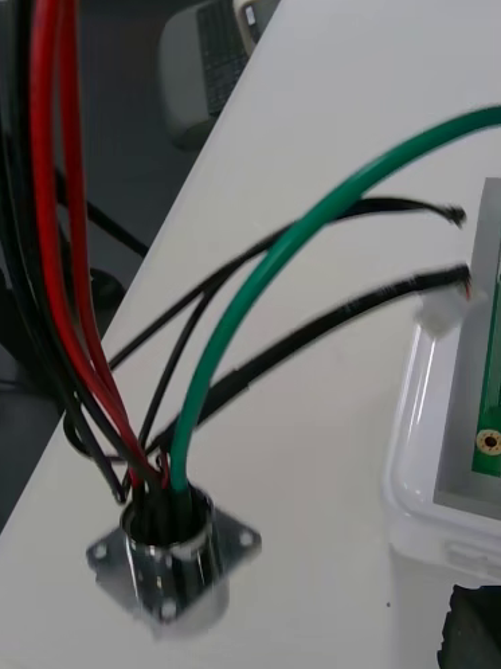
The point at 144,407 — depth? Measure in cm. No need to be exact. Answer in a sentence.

The point at 144,407 is at a depth of 40 centimeters.

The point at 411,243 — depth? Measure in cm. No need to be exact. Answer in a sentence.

The point at 411,243 is at a depth of 44 centimeters.

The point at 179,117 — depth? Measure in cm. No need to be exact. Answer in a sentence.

The point at 179,117 is at a depth of 105 centimeters.

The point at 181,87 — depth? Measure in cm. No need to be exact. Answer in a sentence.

The point at 181,87 is at a depth of 111 centimeters.

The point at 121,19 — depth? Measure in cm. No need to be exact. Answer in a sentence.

The point at 121,19 is at a depth of 230 centimeters.

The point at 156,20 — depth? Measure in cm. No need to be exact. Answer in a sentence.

The point at 156,20 is at a depth of 223 centimeters.

